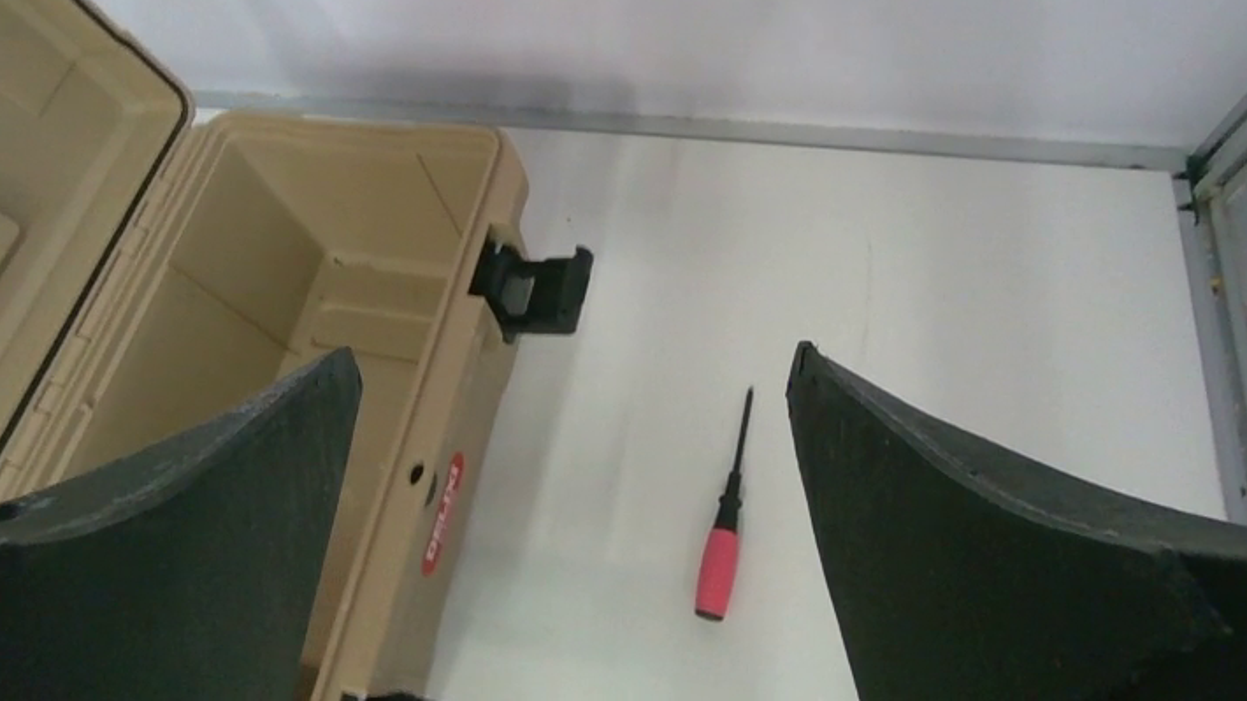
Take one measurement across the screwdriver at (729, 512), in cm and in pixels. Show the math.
Physical size ≈ 15.9 cm
Edge pixels: (708, 619), (753, 394)
Size in the image = sqrt((753 - 708)^2 + (619 - 394)^2) = 229 px
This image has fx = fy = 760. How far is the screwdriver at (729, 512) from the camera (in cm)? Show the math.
Depth = focal length * physical size / size in the image = 760 * 15.9 / 229 = 52.8 cm
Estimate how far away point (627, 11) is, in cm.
60.0
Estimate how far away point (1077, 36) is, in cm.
53.7
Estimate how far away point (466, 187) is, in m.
0.53
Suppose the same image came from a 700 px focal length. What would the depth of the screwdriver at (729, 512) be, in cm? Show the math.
Depth = focal length * physical size / size in the image = 700 * 15.9 / 229 = 48.6 cm
